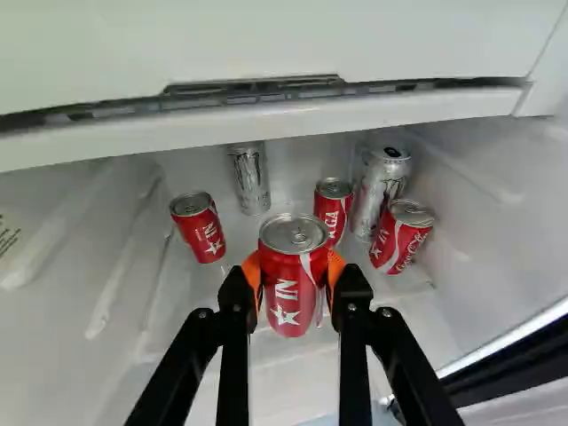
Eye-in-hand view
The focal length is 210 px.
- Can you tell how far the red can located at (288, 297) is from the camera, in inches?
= 5.7
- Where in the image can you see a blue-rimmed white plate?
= Not in view.
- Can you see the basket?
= No.
